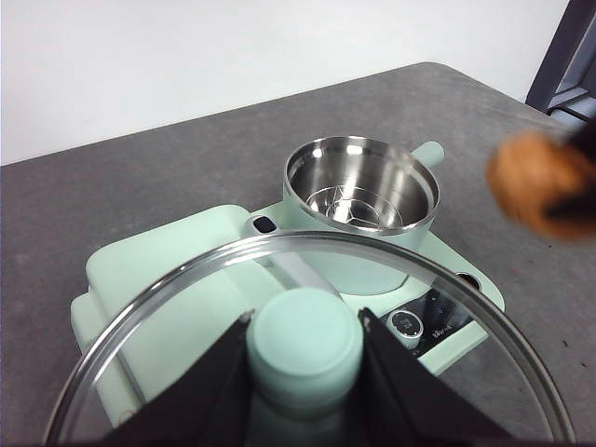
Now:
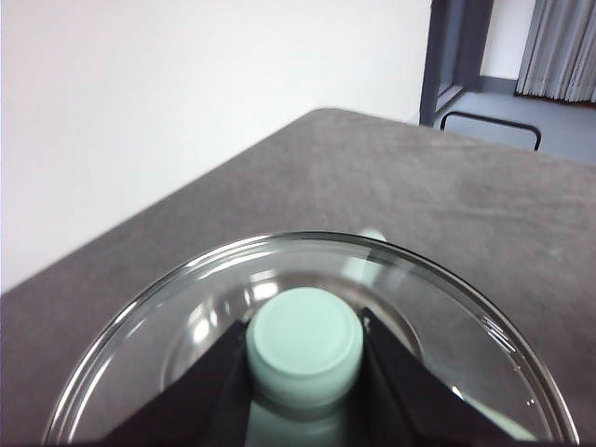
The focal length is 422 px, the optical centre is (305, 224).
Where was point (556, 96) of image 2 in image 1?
out of view
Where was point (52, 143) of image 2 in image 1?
[227, 28]
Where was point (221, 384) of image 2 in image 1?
on the gripper
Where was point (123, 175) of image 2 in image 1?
[263, 68]
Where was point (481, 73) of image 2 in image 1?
out of view
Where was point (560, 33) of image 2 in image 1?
out of view
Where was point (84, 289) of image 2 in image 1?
[221, 139]
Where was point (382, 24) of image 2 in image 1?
[513, 0]
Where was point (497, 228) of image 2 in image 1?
hidden
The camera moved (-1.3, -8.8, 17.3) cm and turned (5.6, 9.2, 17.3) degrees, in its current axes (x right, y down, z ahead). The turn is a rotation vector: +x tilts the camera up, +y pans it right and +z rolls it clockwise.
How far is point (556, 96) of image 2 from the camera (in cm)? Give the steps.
Match in image 1: out of view, so can't triangulate
Depth by eye ≈ 290.3 cm
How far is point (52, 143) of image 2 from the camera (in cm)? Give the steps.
Match in image 1: (227, 28)
Lens distortion: small
With the camera's turn undone = (227, 28) rotated by (-5.6, -9.2, -17.3) degrees = (109, 109)
Disparity in x = 109 − 52 = 57 px
Pixels from centre = 109 − 305 = -196 px
Depth = (focal length × move right − pixels from centre × move ahead) / disparity = (422 × (-1.3) − (-196) × 17.3) / 57 = (-548.6 − (-3390.8)) / 57 = 2842.2 / 57 = 49.9 cm
